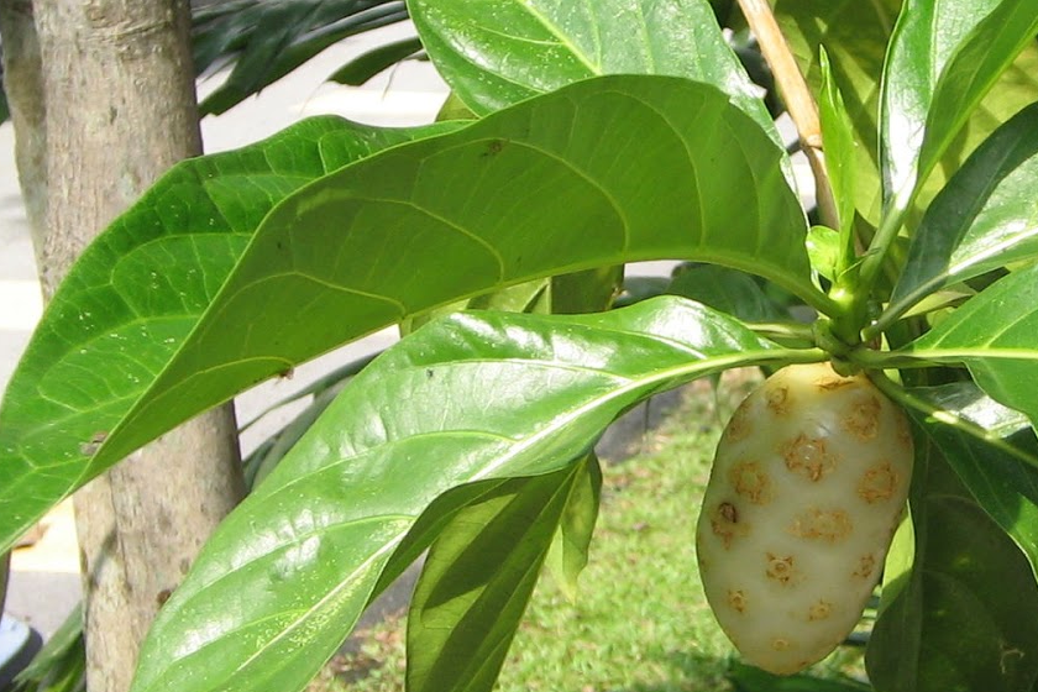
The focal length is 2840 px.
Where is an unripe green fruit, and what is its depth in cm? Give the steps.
Location: (802, 513)
Edges: (763, 667), (834, 367)
Apparent span = sqrt((834 - 763)^2 + (667 - 367)^2) = 308 px
Physical span: about 9.0 cm
Depth = focal length * physical span / apparent span = 2840 * 9.0 / 308 = 83.0 cm
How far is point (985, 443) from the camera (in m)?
0.823
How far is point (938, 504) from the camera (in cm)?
92.8
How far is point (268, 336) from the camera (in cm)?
69.1
